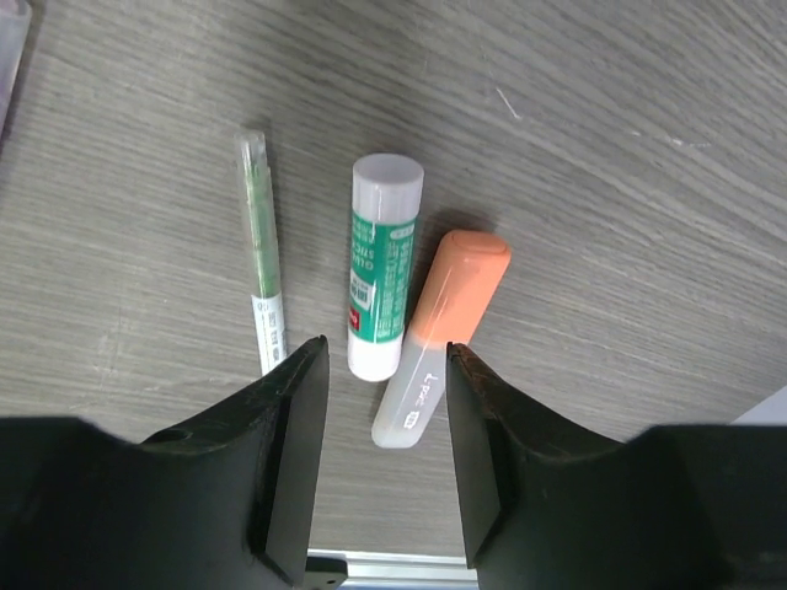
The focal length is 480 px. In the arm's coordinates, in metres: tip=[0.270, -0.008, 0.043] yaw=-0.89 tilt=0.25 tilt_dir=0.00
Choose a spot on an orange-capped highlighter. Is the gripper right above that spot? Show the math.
Orange-capped highlighter: at (444, 325)
Where the gripper would land: (381, 326)
Offset right in the image ≈ 0.023 m
Offset up in the image ≈ -0.005 m
Image right, in the arm's axes = (cos(yaw), sin(yaw)) = (cos(-0.89), sin(-0.89)) = (0.629, -0.777)
Image up, in the arm's axes = (-sin(yaw), cos(yaw)) = (0.777, 0.629)
Move = offset right × image right + offset up × image up = 0.023 × (0.629, -0.777) + (-0.005) × (0.777, 0.629) = (0.011, -0.021) m
Target = tip + move = (0.270, -0.008) + (0.011, -0.021) = (0.281, -0.029) m
Length of the move = √(0.011² + (-0.021)²) = 0.024 m
Lined up (within 0.02 m)? 0.024 ≥ 0.02, so no
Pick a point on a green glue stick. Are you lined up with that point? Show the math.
Green glue stick: at (380, 264)
Where the gripper would land: (381, 326)
Offset right in the image ≈ 0.000 m
Offset up in the image ≈ 0.026 m
Image right, in the arm's axes = (cos(yaw), sin(yaw)) = (cos(-0.89), sin(-0.89)) = (0.629, -0.777)
Image up, in the arm's axes = (-sin(yaw), cos(yaw)) = (0.777, 0.629)
Move = offset right × image right + offset up × image up = 0.000 × (0.629, -0.777) + 0.026 × (0.777, 0.629) = (0.020, 0.016) m
Target = tip + move = (0.270, -0.008) + (0.020, 0.016) = (0.290, 0.008) m
Length of the move = √(0.020² + 0.016²) = 0.026 m
Lined up (within 0.02 m)? 0.026 ≥ 0.02, so no
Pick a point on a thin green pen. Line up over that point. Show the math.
Thin green pen: at (260, 245)
Where the gripper would land: (381, 326)
Offset right in the image ≈ -0.035 m
Offset up in the image ≈ 0.028 m
Image right, in the arm's axes = (cos(yaw), sin(yaw)) = (cos(-0.89), sin(-0.89)) = (0.629, -0.777)
Image up, in the arm's axes = (-sin(yaw), cos(yaw)) = (0.777, 0.629)
Move = offset right × image right + offset up × image up = -0.035 × (0.629, -0.777) + 0.028 × (0.777, 0.629) = (0.000, 0.045) m
Target = tip + move = (0.270, -0.008) + (0.000, 0.045) = (0.270, 0.037) m
Length of the move = √(0.000² + 0.045²) = 0.045 m
Lined up before the move (within 0.02 m)? 0.045 ≥ 0.02, so no
